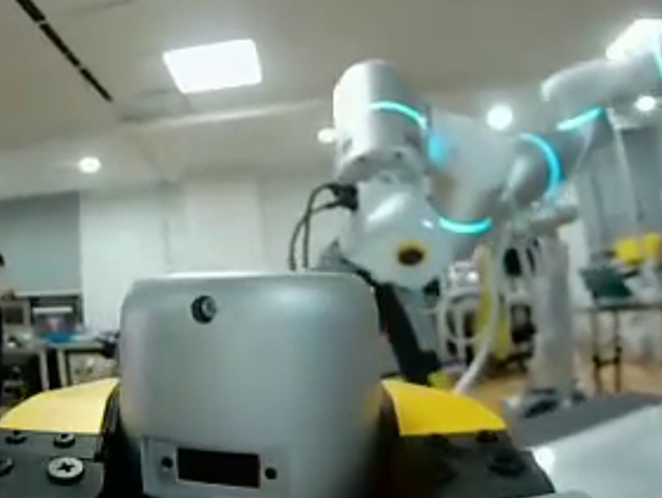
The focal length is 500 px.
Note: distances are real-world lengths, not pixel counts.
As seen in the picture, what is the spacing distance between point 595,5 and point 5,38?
157.22 inches

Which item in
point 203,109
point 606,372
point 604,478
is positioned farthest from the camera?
point 203,109

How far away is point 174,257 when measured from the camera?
5.144 meters

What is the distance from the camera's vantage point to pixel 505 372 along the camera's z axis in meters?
4.551

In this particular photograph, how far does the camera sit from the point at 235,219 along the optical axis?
5.285 meters

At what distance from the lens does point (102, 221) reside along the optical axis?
5060 millimetres

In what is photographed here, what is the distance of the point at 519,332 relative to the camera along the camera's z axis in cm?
450.5

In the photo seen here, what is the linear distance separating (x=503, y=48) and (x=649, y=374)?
8.780ft

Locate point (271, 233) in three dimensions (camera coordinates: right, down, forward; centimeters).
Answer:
(-63.8, -16.0, 531.1)

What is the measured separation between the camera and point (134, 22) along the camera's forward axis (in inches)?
97.62

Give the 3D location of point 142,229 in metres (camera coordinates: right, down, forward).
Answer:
(-2.040, -0.184, 5.133)

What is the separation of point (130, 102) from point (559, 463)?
369.8cm

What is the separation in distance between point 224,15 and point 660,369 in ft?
12.436

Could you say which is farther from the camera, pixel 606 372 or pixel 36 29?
pixel 606 372

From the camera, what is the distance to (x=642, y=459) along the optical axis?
1.448 feet

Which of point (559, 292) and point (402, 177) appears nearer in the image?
point (402, 177)

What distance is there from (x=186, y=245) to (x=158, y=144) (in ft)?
4.360

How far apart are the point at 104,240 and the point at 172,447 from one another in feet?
18.155

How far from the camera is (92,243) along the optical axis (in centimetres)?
502.2

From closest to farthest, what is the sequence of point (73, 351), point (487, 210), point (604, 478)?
point (604, 478), point (487, 210), point (73, 351)

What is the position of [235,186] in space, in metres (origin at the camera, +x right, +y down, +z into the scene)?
(-1.031, -0.671, 5.317)

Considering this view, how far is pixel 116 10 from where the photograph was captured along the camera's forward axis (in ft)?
7.623

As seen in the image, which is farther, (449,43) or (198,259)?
(198,259)
